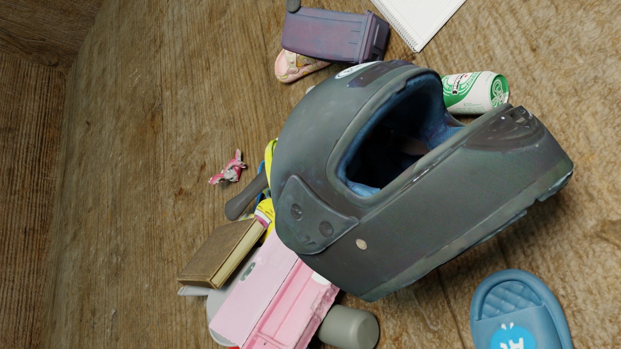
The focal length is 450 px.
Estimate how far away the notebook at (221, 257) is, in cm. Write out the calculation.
Opposite edges: (250, 218), (196, 287)
Actual size ≈ 17.1 cm
Apparent size = √((250 - 196)² + (287 - 218)²) = 88 px
Distance from the camera = focal length × actual size / apparent size = 450 × 17.1 / 88 = 87.4 cm
